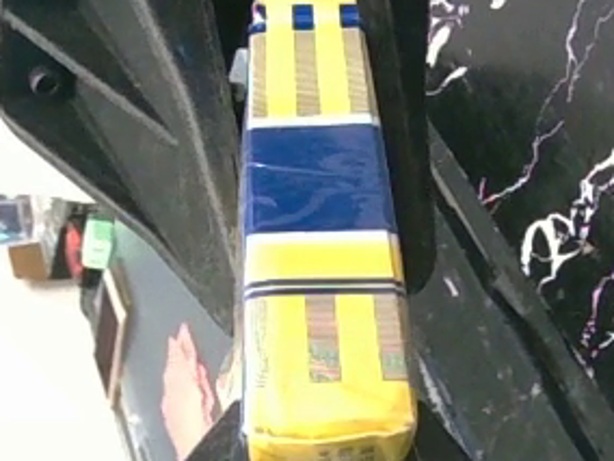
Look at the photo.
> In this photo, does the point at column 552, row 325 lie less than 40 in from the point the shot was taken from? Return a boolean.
true
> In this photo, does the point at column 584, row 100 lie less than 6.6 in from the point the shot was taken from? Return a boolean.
false
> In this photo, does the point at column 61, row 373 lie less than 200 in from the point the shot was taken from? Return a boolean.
true
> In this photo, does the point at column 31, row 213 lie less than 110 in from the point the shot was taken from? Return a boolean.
true
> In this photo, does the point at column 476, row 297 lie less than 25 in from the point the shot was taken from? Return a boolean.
true
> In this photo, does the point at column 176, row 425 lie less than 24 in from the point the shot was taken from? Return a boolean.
false
